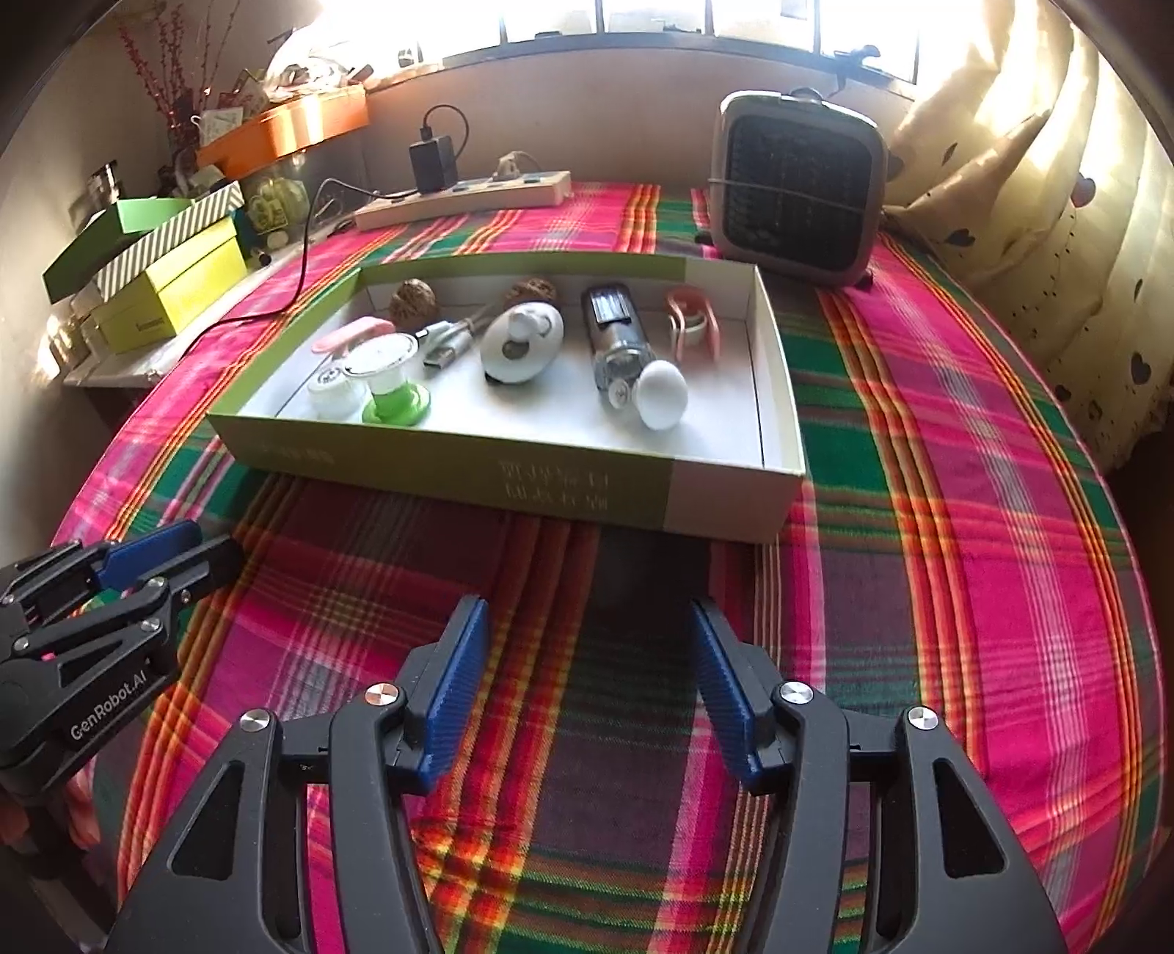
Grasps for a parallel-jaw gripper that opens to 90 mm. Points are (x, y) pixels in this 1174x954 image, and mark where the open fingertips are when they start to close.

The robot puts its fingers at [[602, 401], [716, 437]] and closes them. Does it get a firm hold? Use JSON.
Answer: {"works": true}

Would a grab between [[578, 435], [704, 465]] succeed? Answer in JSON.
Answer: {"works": false, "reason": "misses"}

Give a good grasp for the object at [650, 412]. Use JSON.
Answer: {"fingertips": [[605, 411], [710, 420]]}

